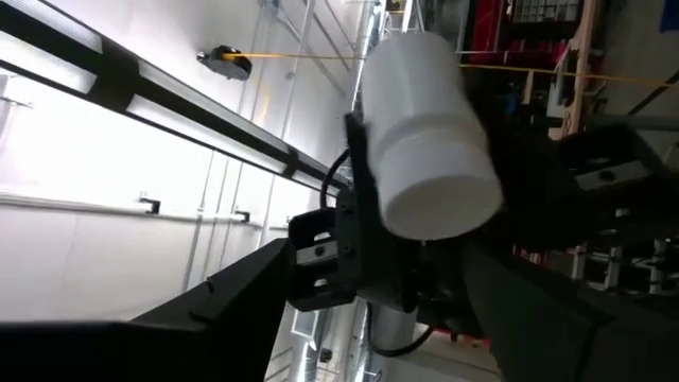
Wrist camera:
Could you tell me the side and height adjustment to line the gripper up with the bottle located at (430, 133)?

The move is 1.5 cm to the right and 3.8 cm up.

How far from the camera would you say the bottle located at (430, 133) is?

Looks like 9.6 cm.

